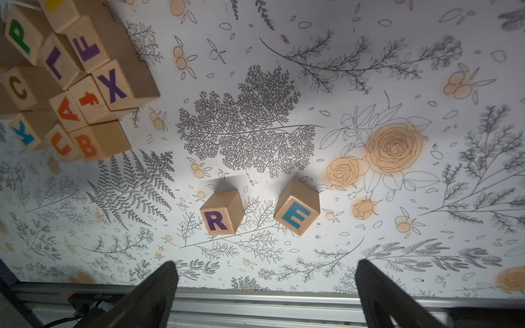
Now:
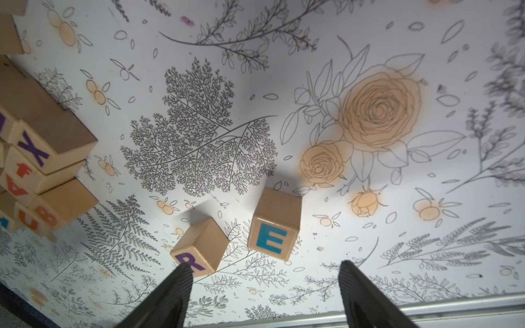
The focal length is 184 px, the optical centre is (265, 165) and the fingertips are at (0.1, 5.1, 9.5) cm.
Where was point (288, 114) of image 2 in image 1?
[332, 129]
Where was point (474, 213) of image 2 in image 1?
[431, 234]
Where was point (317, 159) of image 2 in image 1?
[341, 167]
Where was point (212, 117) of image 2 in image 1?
[273, 112]
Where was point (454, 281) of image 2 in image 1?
[405, 282]
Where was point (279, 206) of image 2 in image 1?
[305, 193]
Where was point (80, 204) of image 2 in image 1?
[117, 145]
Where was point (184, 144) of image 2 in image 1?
[240, 124]
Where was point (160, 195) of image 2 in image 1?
[197, 159]
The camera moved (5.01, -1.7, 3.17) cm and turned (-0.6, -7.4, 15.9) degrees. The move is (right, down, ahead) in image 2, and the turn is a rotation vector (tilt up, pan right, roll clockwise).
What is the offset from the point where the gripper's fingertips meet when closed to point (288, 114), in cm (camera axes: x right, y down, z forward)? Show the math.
In image 1: (332, 129)
Lens distortion: small
Corrected for the turn = (332, 129) rotated by (0.6, 7.4, -15.9) degrees = (347, 104)
Disparity in x = 347 − 288 = 59 px
Pixels from centre = 347 − 265 = 82 px
Depth = (focal length × move right − pixels from centre × move ahead) / disparity = (184 × 5.01 − 82 × 3.17) / 59 = (921.84 − 259.94) / 59 = 661.9 / 59 = 11.2 cm
Right of the camera ≈ 1.4 cm
Down from the camera ≈ -2.8 cm
From the fingertips = (right, down, depth) − fingertips = (1.4, -2.8, 11.2) − (0.1, 5.1, 9.5) = (1.3, -7.9, 1.7) cm
If I closed now, would that point be between the fingertips? no
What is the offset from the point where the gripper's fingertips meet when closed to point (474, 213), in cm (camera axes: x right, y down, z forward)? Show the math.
In image 1: (431, 234)
Lens distortion: small, but non-square pixels can throw off triangulation
Depth ≈ 11.0 cm
Right of the camera ≈ 12.6 cm
Down from the camera ≈ 2.7 cm
From the fingertips = (right, down, depth) − fingertips = (12.6, 2.7, 11.0) − (0.1, 5.1, 9.5) = (12.5, -2.4, 1.5) cm
If I closed now, would that point be between the fingertips? no
